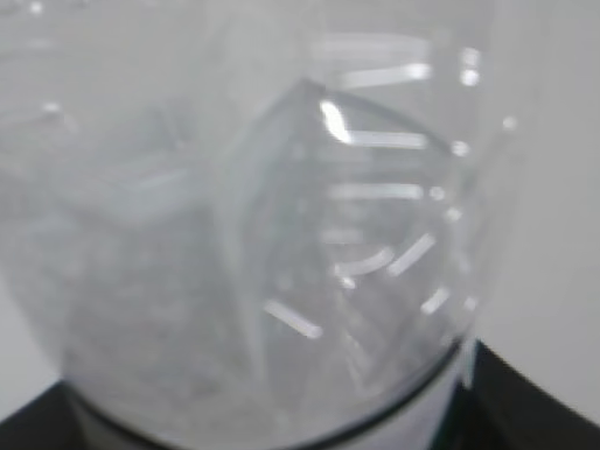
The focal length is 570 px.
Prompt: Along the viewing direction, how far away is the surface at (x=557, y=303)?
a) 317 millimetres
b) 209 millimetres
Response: a

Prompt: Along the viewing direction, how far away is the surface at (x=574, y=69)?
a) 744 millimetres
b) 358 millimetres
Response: b

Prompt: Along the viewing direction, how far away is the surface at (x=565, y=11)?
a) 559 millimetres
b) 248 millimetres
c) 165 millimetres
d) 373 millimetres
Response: d

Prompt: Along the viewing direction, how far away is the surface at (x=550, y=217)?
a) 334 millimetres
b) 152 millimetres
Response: a

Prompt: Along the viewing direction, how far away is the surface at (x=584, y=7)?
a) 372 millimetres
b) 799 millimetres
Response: a

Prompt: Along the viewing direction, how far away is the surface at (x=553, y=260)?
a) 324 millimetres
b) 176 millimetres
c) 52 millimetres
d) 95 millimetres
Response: a

